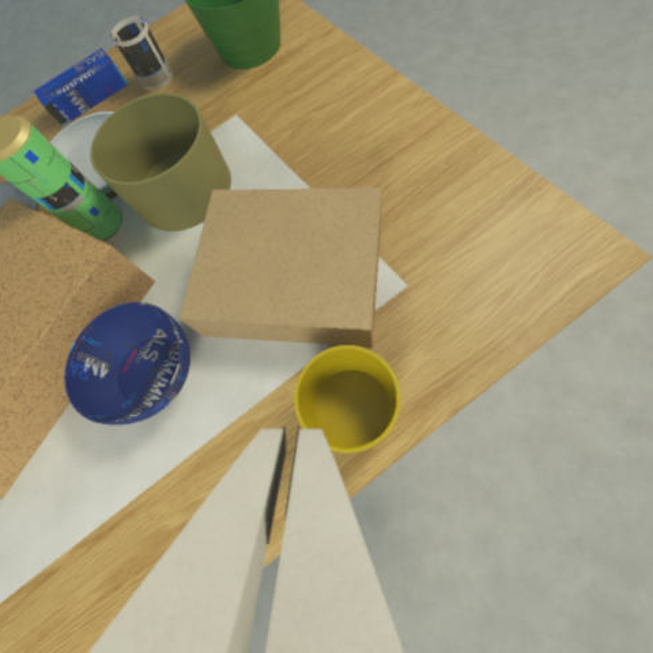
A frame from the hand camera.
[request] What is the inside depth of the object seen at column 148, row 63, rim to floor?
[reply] 6.3 centimeters
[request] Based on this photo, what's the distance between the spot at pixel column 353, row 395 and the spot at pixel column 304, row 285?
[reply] 10.6 centimeters
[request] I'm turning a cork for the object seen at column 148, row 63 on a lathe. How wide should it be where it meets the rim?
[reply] 4.6 centimeters
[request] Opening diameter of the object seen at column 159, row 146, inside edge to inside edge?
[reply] 11.6 centimeters
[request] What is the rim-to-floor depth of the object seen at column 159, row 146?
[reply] 7.5 centimeters
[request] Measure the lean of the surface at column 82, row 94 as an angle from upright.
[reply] 0 deg
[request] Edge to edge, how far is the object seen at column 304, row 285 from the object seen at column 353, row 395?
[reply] 1.7 centimeters
